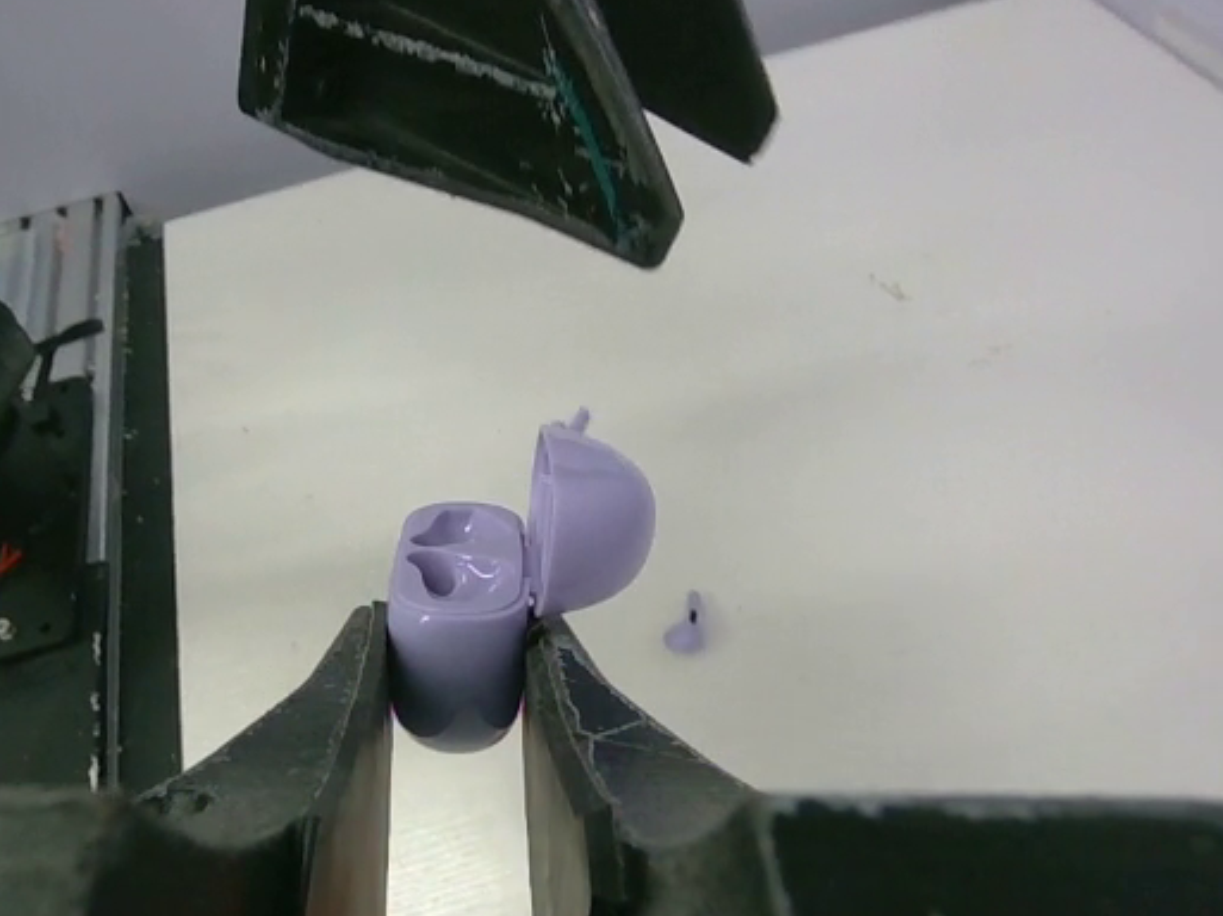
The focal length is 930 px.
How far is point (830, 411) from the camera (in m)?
0.487
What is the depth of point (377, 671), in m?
0.116
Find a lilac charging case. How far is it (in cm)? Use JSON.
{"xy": [470, 576], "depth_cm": 13.6}
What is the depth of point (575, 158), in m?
0.176
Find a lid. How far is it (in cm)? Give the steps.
Position in the image: (594, 502)
Endpoints: (591, 437), (591, 604)
Apparent size = 604 − 437 = 167 px
Physical size ≈ 2.5 cm
Depth = focal length × physical size / apparent size = 930 × 2.5 / 167 = 13.9 cm
